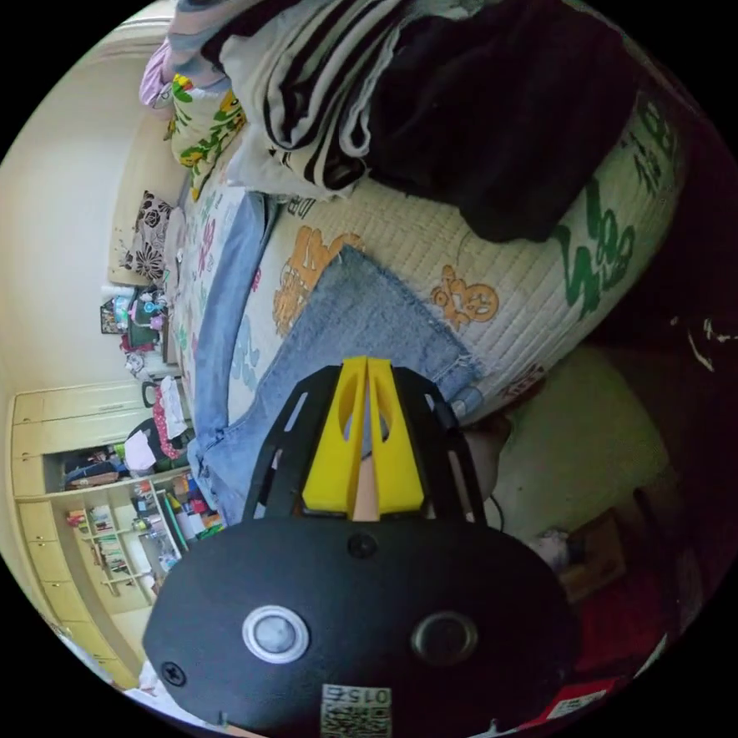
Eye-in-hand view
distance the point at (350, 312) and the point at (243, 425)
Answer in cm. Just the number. 44.4
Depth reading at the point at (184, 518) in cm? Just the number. 212.7
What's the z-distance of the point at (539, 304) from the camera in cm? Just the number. 18.5
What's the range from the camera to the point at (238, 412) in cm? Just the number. 59.8
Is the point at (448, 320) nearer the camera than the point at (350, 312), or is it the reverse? point at (448, 320)
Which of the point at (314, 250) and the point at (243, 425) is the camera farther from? point at (243, 425)
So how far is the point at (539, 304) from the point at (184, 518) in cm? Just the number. 381.4
